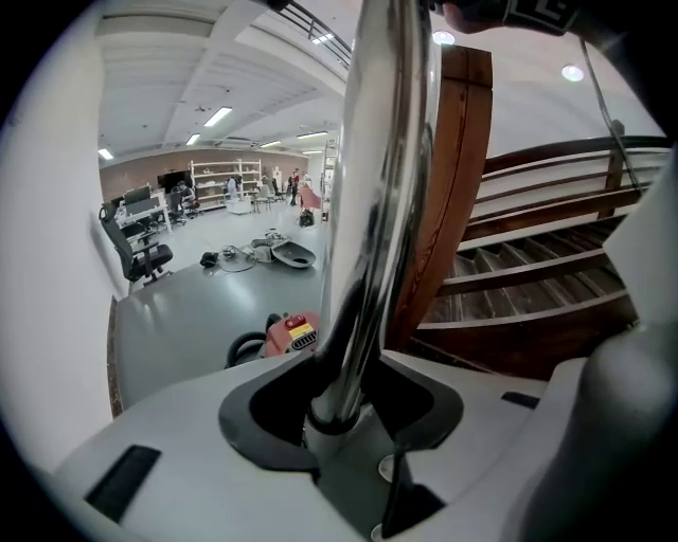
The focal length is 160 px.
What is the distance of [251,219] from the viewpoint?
4193 mm

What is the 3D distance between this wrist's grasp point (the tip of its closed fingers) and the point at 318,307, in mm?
1019

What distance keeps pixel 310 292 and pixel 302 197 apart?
398.9 centimetres

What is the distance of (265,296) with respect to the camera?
1127 millimetres

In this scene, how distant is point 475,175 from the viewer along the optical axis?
0.322m

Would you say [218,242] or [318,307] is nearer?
[318,307]

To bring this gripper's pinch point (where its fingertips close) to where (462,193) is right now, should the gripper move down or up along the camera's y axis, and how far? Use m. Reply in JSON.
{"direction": "up", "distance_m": 0.280}

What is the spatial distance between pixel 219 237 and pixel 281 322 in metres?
3.500

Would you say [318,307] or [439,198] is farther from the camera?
[318,307]

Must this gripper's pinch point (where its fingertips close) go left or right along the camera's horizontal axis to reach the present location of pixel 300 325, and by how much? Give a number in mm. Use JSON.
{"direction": "left", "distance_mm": 121}

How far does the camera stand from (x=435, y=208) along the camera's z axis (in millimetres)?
416

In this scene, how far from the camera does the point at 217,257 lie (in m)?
1.474

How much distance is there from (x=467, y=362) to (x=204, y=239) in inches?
167.49

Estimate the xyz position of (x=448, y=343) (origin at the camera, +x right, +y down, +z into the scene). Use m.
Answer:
(0.566, 0.366, 0.706)

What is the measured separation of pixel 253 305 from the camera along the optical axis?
1.040m

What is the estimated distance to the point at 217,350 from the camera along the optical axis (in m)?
0.704

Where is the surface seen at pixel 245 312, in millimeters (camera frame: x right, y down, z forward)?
(-632, 264, 967)

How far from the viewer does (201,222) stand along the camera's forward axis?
383.9cm

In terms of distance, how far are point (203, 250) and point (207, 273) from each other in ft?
5.329

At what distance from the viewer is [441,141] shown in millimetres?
326

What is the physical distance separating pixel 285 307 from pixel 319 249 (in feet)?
3.535

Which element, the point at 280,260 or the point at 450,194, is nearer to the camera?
the point at 450,194

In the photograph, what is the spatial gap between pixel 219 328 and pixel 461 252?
7.382ft

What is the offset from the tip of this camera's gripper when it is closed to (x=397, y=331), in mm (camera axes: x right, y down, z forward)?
(252, 211, 568)

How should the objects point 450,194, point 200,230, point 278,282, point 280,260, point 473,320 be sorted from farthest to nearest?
1. point 200,230
2. point 280,260
3. point 278,282
4. point 473,320
5. point 450,194

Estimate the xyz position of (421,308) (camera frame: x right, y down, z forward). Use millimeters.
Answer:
(312, 136, 573)

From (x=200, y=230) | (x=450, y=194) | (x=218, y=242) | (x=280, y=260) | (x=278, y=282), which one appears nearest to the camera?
(x=450, y=194)
